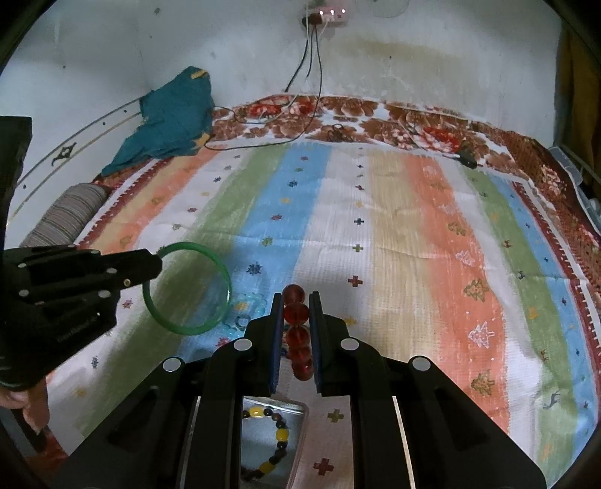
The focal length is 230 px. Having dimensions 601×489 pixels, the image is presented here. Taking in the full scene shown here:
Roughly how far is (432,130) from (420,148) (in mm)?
138

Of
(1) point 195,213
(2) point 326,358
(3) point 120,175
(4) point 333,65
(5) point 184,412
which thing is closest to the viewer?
(5) point 184,412

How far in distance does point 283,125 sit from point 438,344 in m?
0.779

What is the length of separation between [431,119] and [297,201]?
666 millimetres

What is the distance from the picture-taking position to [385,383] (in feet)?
0.190

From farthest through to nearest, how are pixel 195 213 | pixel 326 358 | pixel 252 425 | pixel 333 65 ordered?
pixel 333 65 > pixel 195 213 > pixel 252 425 > pixel 326 358

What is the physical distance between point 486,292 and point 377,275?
0.184 metres

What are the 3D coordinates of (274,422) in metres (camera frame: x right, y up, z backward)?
(-0.025, -0.178, -0.181)

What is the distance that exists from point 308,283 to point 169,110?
0.933 metres

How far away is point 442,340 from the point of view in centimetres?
22.6

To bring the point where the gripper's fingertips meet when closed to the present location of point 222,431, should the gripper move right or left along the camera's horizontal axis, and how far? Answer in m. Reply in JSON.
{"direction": "left", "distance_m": 0.020}

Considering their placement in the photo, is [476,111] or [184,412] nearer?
[184,412]

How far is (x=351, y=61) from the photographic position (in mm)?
668

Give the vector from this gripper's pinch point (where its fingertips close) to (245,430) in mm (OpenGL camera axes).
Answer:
(-56, -150, -45)

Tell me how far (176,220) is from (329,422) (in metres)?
0.432

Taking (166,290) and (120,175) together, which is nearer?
(166,290)

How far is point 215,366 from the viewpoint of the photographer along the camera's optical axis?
0.215ft

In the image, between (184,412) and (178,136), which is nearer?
(184,412)

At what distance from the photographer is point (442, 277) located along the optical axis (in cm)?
28.7

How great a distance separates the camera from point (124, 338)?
0.782ft

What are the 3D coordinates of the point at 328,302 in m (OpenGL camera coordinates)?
(0.036, -0.071, -0.281)

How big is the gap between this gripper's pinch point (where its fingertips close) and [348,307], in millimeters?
161

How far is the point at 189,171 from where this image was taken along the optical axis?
57.3 centimetres

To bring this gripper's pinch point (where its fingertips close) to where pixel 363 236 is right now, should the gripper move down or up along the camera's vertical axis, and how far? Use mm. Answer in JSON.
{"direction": "up", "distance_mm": 51}

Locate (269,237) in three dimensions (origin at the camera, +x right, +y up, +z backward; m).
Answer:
(-0.049, 0.014, -0.372)

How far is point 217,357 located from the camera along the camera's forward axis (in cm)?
7.0

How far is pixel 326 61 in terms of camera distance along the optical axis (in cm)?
69.1
